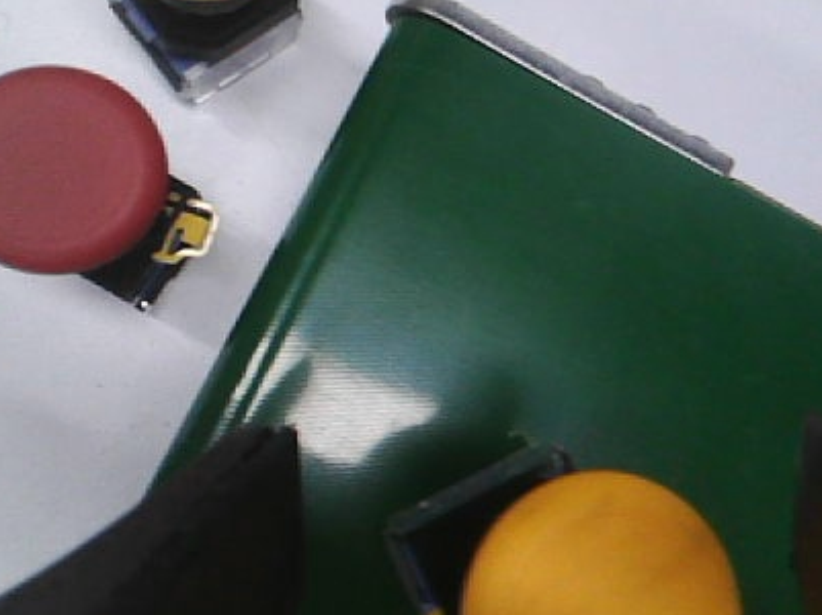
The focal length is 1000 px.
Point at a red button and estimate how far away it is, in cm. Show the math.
Pixel: (52, 171)
Opposite edges: (52, 66), (52, 271)
Size in the image = 271 - 66 = 205 px
Actual size ≈ 3.8 cm
Depth = focal length · actual size / size in the image = 1000 · 3.8 / 205 = 18.5 cm
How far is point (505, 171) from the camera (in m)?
0.209
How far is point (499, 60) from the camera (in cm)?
21.1
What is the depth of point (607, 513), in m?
0.132
